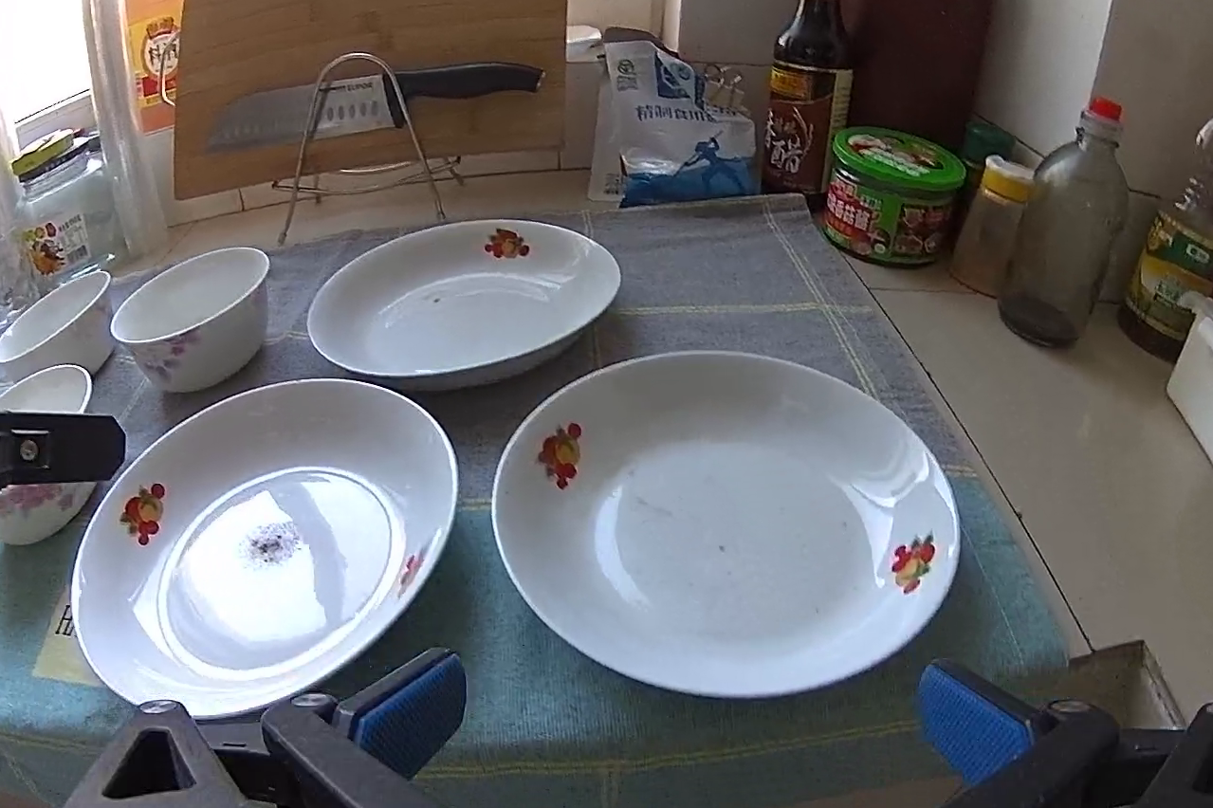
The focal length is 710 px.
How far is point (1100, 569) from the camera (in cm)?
29.7
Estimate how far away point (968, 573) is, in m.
0.29
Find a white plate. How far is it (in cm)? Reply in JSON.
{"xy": [726, 524], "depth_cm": 29.5}
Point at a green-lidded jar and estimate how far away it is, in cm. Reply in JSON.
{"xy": [890, 203], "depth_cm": 46.1}
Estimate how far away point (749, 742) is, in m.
0.23
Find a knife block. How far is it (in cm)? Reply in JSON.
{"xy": [916, 24], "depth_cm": 45.7}
